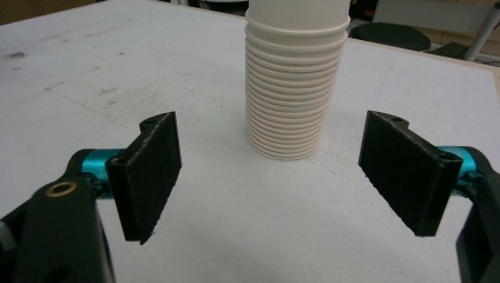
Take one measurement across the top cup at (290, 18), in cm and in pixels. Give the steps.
Real size: about 6.6 cm
Endpoints: (247, 18), (348, 18)
Size in pixels = 348 - 247 = 101 px
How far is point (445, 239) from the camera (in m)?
0.171
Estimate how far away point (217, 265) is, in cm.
15.8
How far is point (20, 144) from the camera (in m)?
0.241
